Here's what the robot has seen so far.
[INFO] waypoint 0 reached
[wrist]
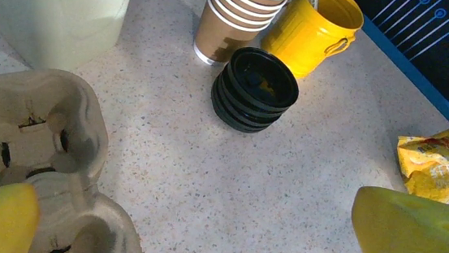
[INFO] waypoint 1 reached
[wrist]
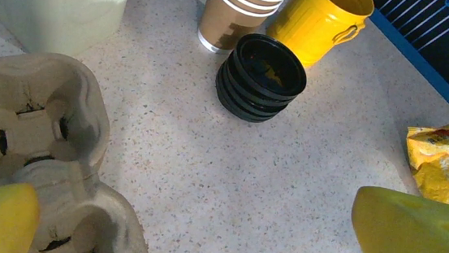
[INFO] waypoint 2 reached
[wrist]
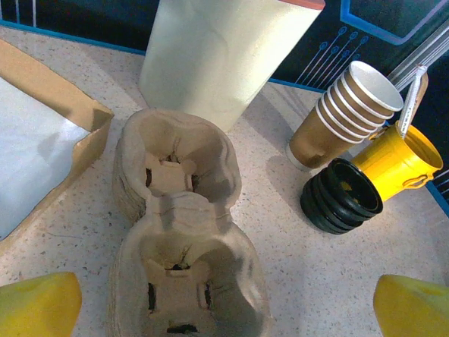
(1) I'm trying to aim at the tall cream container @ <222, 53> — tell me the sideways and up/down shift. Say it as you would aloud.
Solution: left by zero inches; up by two inches
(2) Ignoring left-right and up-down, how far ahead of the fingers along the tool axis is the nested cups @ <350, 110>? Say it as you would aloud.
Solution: twelve inches
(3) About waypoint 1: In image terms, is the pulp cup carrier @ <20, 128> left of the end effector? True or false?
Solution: true
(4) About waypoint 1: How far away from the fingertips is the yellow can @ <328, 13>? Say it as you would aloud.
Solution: fourteen inches
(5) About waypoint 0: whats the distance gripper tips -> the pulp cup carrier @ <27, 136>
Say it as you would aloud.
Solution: nine inches
